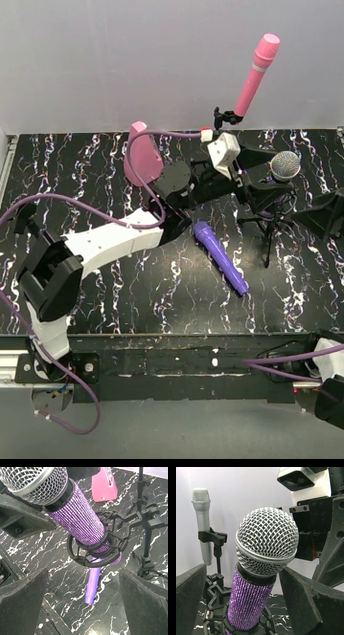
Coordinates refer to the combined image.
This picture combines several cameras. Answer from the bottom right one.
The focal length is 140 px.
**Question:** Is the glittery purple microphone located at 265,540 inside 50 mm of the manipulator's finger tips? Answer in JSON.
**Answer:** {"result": false}

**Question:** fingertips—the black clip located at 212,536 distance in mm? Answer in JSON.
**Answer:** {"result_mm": 277}

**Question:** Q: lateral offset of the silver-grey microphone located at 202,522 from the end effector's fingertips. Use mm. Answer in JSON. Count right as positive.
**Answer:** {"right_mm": -116}

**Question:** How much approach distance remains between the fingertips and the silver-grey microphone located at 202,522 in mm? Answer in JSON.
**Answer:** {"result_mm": 228}

